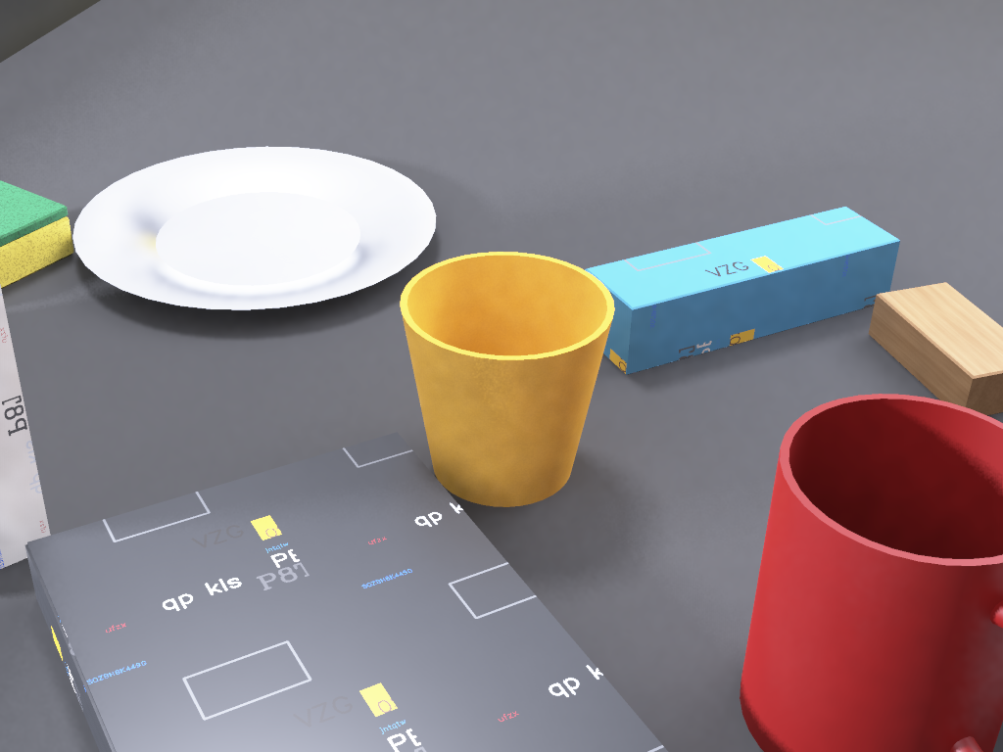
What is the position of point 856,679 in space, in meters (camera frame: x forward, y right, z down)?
(0.439, 0.113, 0.097)

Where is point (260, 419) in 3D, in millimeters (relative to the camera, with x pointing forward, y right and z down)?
(648, -114, 21)

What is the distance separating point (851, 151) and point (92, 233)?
0.496m

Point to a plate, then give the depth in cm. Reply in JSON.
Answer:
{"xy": [254, 228], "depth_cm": 80.2}

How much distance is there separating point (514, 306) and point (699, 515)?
125 millimetres

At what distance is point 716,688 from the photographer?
51.1 cm

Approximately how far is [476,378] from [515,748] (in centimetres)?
15.8

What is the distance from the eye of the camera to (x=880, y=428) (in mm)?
486

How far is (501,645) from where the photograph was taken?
48.7 centimetres

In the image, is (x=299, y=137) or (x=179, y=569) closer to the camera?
(x=179, y=569)

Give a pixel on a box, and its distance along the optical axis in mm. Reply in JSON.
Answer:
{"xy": [743, 286], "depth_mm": 695}

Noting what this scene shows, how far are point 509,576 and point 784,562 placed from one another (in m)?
0.114

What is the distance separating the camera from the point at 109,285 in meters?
0.750

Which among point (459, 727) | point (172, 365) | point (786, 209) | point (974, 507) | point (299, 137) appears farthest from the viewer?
point (299, 137)

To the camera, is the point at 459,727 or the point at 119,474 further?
the point at 119,474

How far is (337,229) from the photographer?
2.636 ft

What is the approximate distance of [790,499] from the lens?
1.429 feet

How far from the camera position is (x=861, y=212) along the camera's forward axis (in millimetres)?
848

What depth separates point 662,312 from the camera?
67.7cm
